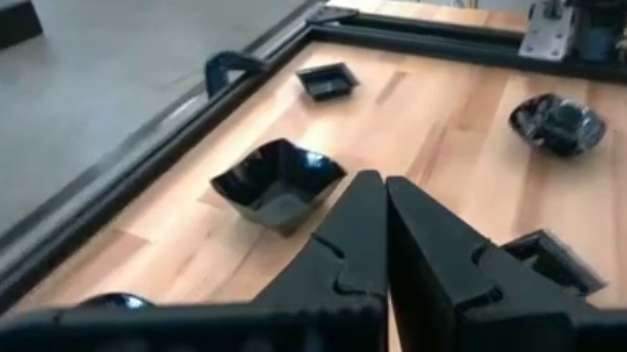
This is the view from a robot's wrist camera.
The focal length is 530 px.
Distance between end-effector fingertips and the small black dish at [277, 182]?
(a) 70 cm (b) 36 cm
b
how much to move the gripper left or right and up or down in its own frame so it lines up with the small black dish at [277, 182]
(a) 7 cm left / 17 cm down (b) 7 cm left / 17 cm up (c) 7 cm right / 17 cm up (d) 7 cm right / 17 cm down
a
